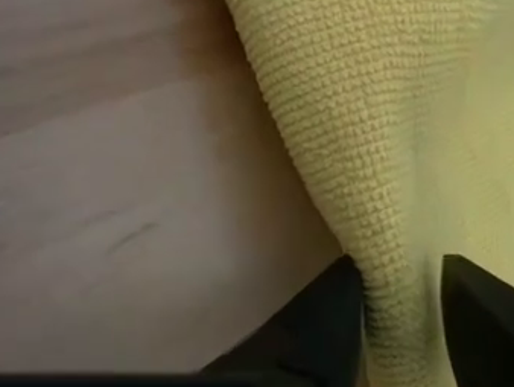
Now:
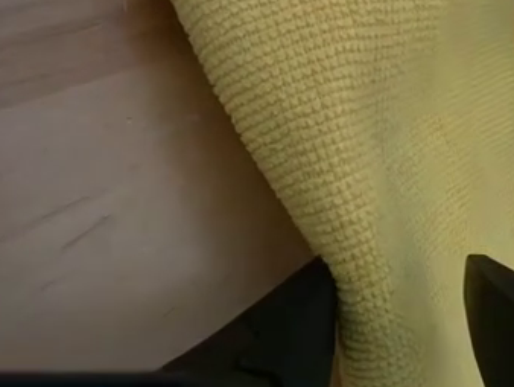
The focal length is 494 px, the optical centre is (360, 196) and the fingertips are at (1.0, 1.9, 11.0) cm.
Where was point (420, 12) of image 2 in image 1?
[460, 35]
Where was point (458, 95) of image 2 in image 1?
[487, 113]
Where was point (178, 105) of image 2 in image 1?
[223, 117]
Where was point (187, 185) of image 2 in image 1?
[226, 193]
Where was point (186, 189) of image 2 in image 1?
[225, 197]
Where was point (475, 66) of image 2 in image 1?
[504, 89]
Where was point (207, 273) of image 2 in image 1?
[240, 278]
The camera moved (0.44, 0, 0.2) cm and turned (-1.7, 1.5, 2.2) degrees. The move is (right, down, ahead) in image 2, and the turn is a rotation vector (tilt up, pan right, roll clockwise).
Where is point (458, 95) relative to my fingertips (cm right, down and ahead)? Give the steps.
Match in image 1: (487, 113)
Lens distortion: small, but the point shifts too little to triangulate reliably
Estimated depth ≈ 13.8 cm
Right of the camera = (x - centre x) * depth / focal length = (458 - 360) * 13.8 / 494 = 2.7 cm
Down from the camera = (y - centre y) * depth / focal length = (95 - 196) * 13.8 / 494 = -2.8 cm
Offset = (right, down, depth) - fingertips = (2.7, -2.8, 13.8) - (1.0, 1.9, 11.0) = (1.7, -4.7, 2.8) cm
Would closing now pinch that exact spot? no
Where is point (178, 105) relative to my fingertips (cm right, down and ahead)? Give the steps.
Match in image 1: (223, 117)
Lens distortion: small
Without the rotation = (223, 117) rotated by (1.7, -1.5, -2.2) degrees = (205, 107)
Parallax in x = 205 - 178 = 27 px
Pixels from centre = 205 - 360 = -155 px
Depth = (focal length * move right - pixels from centre * move ahead) / parallax = (494 * 0.44 - (-155) * 0.2) / 27 = (217.36 - (-31)) / 27 = 248.36 / 27 = 9.2 cm
Right of the camera = (x - centre x) * depth / focal length = (178 - 360) * 9.2 / 494 = -3.4 cm
Down from the camera = (y - centre y) * depth / focal length = (105 - 196) * 9.2 / 494 = -1.7 cm
Offset = (right, down, depth) - fingertips = (-3.4, -1.7, 9.2) - (1.0, 1.9, 11.0) = (-4.4, -3.6, -1.8) cm
Would closing now pinch that exact spot? no
